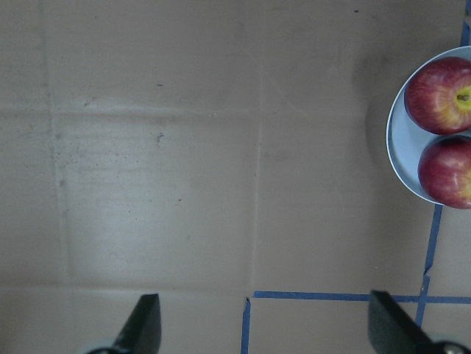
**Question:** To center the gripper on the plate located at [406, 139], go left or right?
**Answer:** right

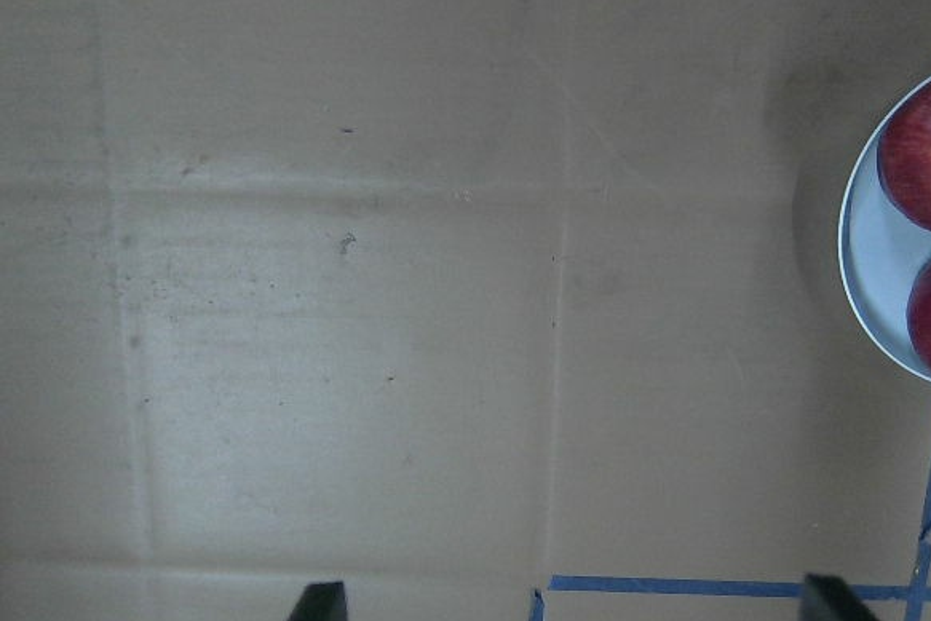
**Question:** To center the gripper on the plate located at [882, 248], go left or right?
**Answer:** right

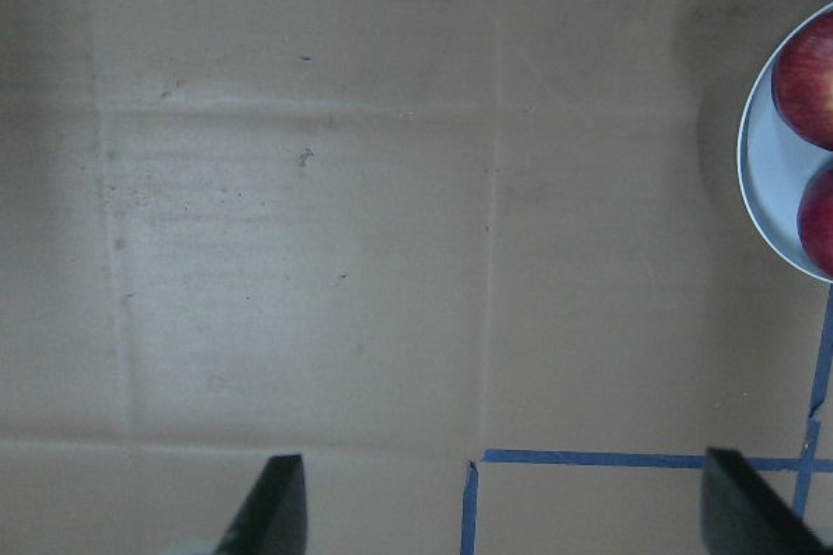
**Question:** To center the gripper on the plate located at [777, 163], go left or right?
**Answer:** right

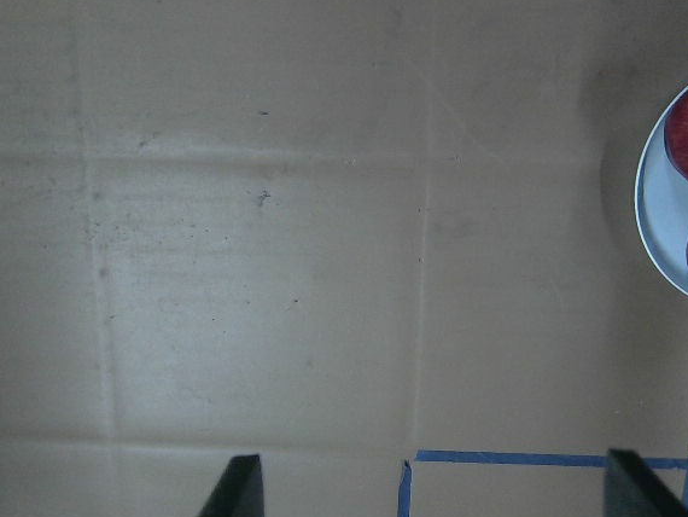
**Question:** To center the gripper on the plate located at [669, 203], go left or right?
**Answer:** right

